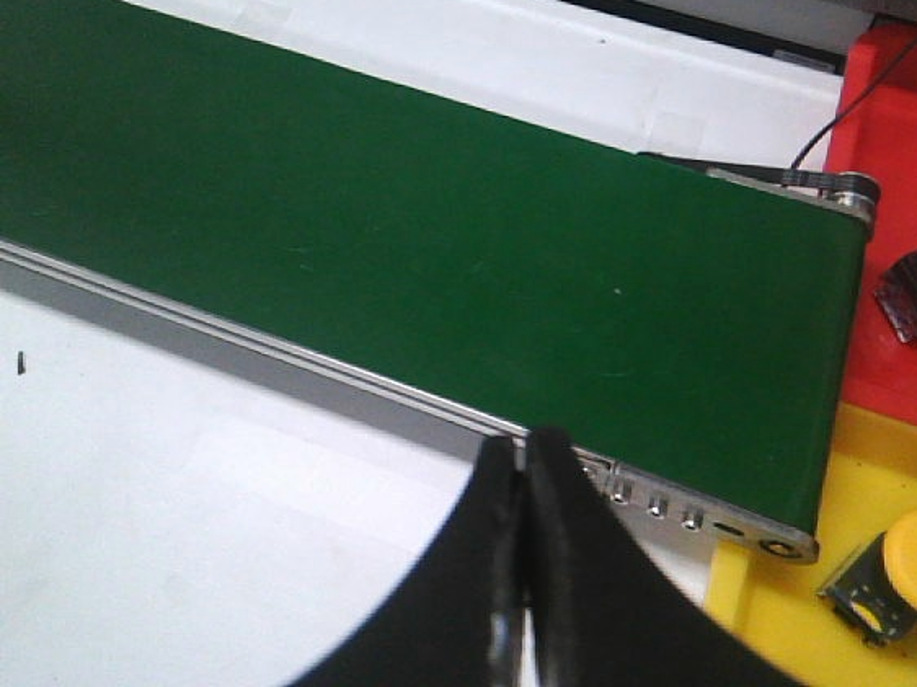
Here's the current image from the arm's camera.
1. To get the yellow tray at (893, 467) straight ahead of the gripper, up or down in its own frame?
down
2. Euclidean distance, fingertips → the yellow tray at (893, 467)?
around 0.314 m
